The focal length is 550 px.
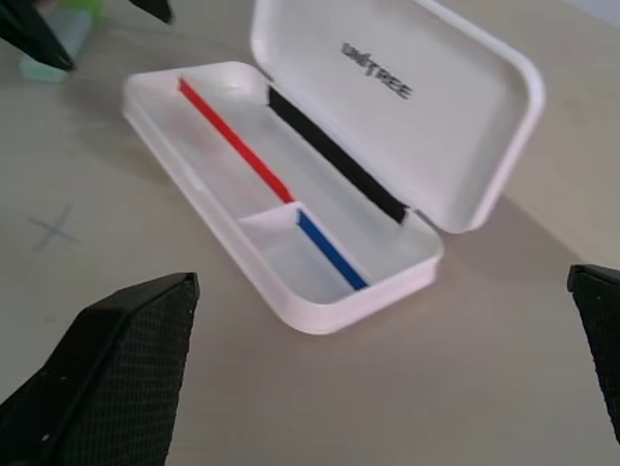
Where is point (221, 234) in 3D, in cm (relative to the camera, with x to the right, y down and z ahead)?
(-4.0, 0.1, 25.4)

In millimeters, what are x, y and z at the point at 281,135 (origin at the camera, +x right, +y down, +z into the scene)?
(-16, -58, 331)

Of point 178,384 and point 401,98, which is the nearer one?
point 178,384

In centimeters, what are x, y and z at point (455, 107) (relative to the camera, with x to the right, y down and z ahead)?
(6.6, -5.6, 24.5)

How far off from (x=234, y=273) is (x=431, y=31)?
0.140 metres

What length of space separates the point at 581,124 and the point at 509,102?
242 mm

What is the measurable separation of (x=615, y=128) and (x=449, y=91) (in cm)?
25.6

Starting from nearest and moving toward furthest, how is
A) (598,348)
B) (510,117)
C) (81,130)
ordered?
(598,348) < (510,117) < (81,130)

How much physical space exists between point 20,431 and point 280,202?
23.4cm

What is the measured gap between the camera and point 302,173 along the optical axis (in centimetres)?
30.7

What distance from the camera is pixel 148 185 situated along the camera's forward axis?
284 millimetres

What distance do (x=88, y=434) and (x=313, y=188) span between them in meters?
0.242

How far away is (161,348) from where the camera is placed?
0.278 feet

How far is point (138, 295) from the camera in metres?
0.085

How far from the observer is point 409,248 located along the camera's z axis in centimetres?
27.4

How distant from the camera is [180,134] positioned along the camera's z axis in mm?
316

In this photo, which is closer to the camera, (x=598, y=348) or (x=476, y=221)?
(x=598, y=348)

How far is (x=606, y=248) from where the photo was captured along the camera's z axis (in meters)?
0.304

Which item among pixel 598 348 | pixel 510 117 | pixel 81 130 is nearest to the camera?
pixel 598 348

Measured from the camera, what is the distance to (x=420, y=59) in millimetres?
255

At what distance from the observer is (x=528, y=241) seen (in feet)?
0.956

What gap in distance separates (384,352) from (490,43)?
13.4 centimetres

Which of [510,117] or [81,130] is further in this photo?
[81,130]
